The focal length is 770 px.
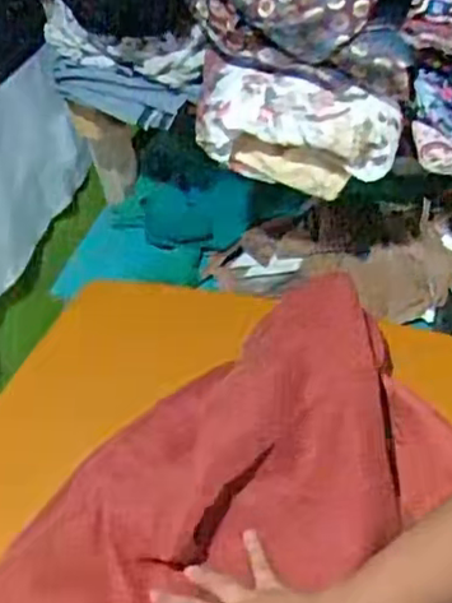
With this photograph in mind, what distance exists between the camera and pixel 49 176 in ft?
3.503

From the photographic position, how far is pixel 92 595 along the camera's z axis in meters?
0.613

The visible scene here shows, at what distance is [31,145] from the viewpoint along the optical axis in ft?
3.300

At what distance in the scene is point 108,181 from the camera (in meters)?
1.201

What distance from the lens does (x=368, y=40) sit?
716mm

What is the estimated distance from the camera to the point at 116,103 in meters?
0.896

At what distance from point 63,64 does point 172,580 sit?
1.947 ft

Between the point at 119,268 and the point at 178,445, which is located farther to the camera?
the point at 119,268

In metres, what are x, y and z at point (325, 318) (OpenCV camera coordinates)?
(0.089, 0.014, 0.689)

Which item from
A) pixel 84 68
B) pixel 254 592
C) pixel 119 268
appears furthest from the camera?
pixel 119 268

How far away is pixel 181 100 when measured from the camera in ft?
2.916

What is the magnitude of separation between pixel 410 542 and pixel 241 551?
0.191 m

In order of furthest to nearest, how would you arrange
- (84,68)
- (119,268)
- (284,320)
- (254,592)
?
(119,268) > (84,68) > (284,320) > (254,592)

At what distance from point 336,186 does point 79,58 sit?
1.129ft

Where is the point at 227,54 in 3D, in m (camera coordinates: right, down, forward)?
(0.001, -0.254, 0.772)

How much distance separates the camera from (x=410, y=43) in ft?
2.347

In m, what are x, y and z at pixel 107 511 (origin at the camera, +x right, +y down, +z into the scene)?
(-0.097, 0.171, 0.648)

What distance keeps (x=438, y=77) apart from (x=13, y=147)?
0.540 meters

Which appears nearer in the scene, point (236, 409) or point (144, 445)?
point (236, 409)

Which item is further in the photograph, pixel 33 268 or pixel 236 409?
pixel 33 268

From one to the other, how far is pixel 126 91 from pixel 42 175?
233 mm

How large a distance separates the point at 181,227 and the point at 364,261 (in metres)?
0.291

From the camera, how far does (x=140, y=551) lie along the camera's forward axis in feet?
2.069
